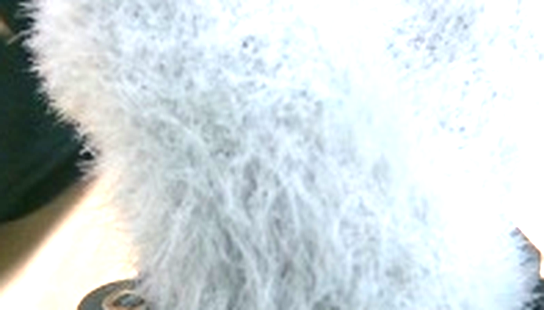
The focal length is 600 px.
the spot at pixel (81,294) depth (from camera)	19.7cm
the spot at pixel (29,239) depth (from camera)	20.1cm
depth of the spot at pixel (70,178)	20.8cm
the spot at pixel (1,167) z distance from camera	19.0cm
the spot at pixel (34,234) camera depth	20.2cm
